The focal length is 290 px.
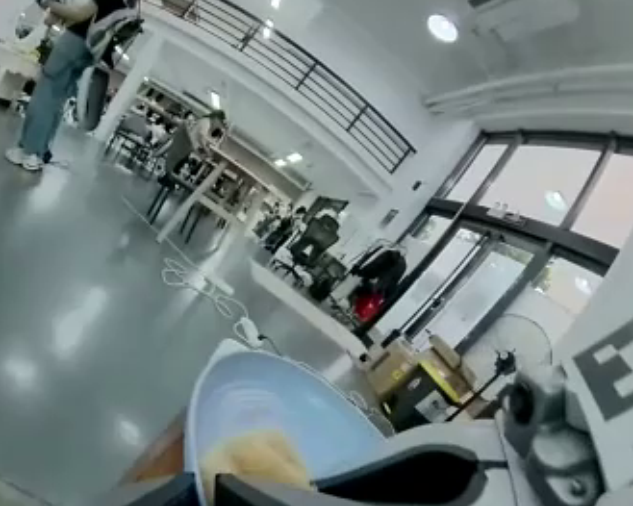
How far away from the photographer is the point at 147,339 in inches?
35.63

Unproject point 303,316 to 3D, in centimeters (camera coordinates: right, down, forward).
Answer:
(-11.9, 63.4, 297.7)

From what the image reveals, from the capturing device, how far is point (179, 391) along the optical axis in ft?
2.674

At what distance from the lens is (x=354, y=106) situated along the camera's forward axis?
5.806m

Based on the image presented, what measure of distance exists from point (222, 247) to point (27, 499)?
2825 millimetres

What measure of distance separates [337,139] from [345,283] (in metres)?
2.608

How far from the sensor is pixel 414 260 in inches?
192.51

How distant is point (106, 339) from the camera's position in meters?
0.748

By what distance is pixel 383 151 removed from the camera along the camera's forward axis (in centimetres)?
614.6

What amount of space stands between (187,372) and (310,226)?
3716mm

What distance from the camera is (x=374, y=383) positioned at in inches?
106.05

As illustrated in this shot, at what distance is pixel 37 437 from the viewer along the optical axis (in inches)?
13.07

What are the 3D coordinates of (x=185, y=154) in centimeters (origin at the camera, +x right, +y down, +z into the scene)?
(-88.4, -75.7, 200.9)

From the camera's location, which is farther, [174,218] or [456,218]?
[456,218]

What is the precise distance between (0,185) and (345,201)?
7088 millimetres

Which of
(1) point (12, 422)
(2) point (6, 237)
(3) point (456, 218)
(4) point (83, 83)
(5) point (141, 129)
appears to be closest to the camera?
(1) point (12, 422)

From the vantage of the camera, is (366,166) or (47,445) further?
(366,166)

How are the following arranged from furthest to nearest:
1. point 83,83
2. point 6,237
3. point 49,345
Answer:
point 83,83 → point 6,237 → point 49,345

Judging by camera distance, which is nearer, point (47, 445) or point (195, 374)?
point (47, 445)

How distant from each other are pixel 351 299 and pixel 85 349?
4.333 meters

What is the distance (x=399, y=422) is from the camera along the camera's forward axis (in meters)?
2.197

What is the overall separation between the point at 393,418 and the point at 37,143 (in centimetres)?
330.9

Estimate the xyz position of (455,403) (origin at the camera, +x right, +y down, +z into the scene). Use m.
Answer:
(1.190, 1.102, 2.215)
